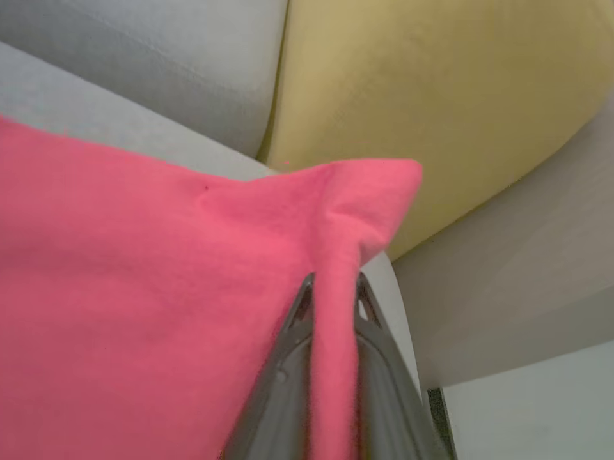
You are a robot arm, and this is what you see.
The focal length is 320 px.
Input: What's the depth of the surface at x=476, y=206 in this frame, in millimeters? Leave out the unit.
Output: 461
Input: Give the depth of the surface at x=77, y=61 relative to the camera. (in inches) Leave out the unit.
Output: 14
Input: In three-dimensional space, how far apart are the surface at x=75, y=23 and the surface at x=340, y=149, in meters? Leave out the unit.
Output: 0.32
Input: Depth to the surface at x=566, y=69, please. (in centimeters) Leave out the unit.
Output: 32
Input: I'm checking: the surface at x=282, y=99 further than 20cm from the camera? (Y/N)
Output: Y
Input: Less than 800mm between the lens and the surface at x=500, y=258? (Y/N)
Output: Y
